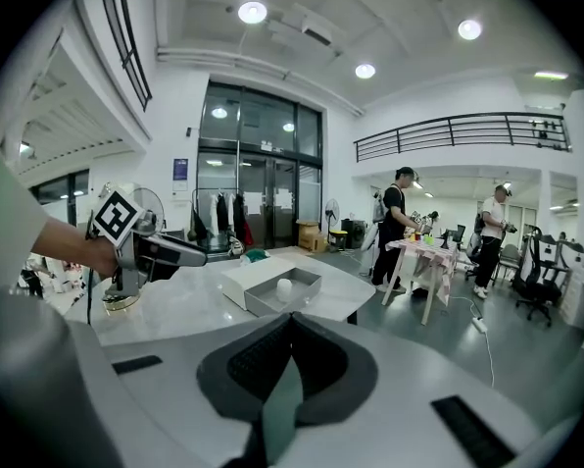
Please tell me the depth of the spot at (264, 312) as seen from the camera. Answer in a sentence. In this image, the depth of the spot at (264, 312) is roughly 0.33 metres.
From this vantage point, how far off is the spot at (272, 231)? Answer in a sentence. The z-distance from the camera to the spot at (272, 231) is 3.83 metres.
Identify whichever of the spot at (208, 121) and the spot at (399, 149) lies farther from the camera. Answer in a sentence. From the camera's viewpoint, the farther of the spot at (208, 121) and the spot at (399, 149) is the spot at (399, 149).
